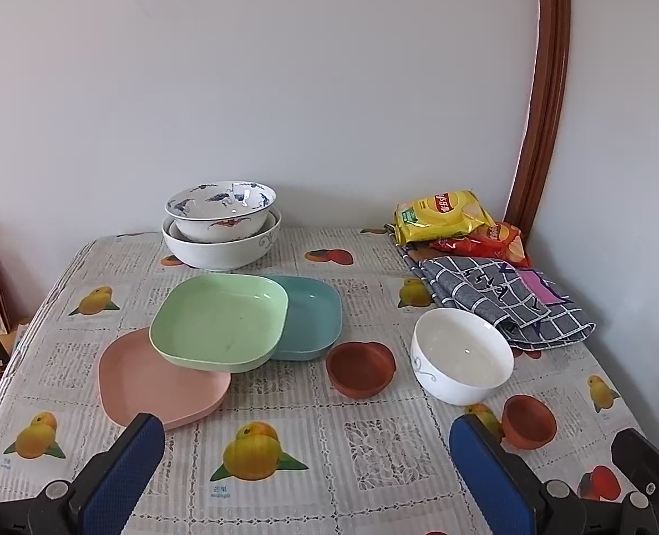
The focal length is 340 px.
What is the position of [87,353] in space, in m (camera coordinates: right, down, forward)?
(-0.300, 0.097, 0.337)

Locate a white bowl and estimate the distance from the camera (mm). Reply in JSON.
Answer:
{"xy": [461, 353], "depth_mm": 381}

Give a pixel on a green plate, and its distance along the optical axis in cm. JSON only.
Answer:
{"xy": [221, 321], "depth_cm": 37.2}

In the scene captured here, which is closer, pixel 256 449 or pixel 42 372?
pixel 256 449

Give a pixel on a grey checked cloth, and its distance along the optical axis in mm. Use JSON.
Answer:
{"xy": [507, 295], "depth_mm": 496}

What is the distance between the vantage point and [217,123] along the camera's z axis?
0.56m

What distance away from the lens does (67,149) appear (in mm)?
497

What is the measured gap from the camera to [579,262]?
59.5 cm

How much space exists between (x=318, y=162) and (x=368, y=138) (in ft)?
0.36

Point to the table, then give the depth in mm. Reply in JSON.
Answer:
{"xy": [269, 489], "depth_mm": 242}

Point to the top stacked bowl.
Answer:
[221,209]

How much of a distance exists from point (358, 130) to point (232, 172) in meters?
0.25

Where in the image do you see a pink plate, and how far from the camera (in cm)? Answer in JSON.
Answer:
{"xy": [158, 386], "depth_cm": 31.2}

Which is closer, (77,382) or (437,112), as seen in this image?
(77,382)

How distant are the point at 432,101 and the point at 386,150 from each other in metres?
0.15

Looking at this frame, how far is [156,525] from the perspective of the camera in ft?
0.63

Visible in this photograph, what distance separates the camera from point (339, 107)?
23.47 inches

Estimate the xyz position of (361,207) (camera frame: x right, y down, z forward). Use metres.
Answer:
(0.067, -0.125, 0.705)

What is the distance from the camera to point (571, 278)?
0.62m

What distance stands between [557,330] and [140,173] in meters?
0.77

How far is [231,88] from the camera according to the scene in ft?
1.76

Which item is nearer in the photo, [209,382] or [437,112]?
[209,382]

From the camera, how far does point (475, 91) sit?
616 millimetres
